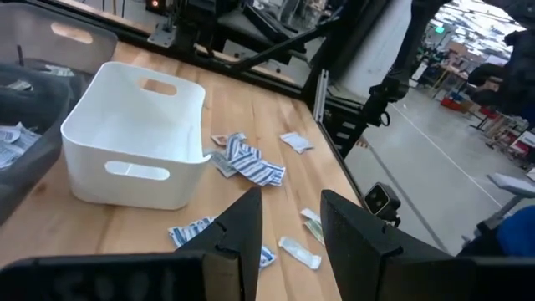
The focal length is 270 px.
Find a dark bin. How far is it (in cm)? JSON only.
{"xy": [36, 107], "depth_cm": 29.5}
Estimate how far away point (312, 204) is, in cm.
36.4
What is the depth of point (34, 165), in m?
0.256
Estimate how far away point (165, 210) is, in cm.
27.7
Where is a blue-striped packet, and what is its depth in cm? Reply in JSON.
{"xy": [180, 233], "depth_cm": 26.2}
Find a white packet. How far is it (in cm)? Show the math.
Pixel: (311, 259)
Edge pixels: (279, 240), (318, 264)
Size in the image = sqrt((318 - 279)**2 + (264 - 240)**2) = 46 px
Actual size ~ 5.0 cm
Distance = focal length * actual size / size in the image = 270 * 5.0 / 46 = 29.3 cm
